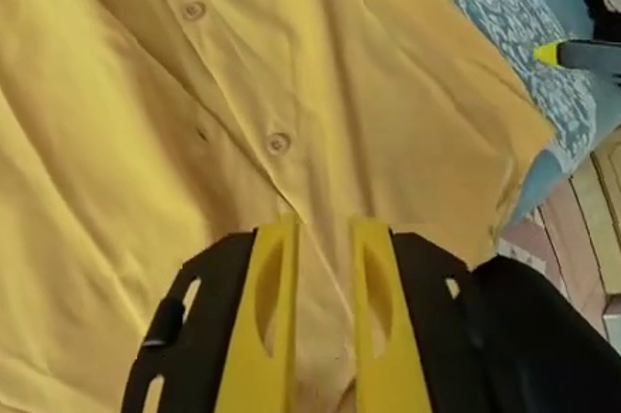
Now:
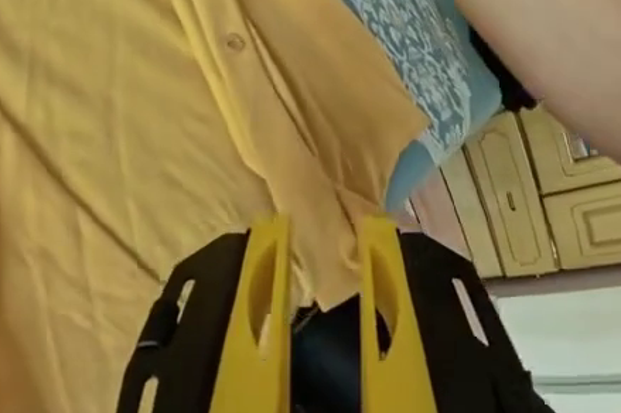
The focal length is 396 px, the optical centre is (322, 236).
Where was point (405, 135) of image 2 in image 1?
[535, 145]
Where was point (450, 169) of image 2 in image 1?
[581, 179]
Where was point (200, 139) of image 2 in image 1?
[371, 147]
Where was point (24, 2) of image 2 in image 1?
[226, 36]
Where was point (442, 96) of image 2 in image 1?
[568, 108]
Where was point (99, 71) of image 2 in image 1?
[292, 92]
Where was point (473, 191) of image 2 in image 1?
[603, 204]
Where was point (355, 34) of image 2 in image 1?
[489, 56]
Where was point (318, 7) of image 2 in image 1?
[457, 34]
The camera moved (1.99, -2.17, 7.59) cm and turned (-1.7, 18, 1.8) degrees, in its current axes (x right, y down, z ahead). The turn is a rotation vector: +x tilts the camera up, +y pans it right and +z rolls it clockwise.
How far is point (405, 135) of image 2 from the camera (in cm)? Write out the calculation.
In image 1: (535, 145)
Lens distortion: too large to triangulate
Estimated depth ≈ 45.4 cm
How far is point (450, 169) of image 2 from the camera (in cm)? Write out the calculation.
In image 1: (581, 179)
Lens distortion: too large to triangulate
Estimated depth ≈ 208.5 cm
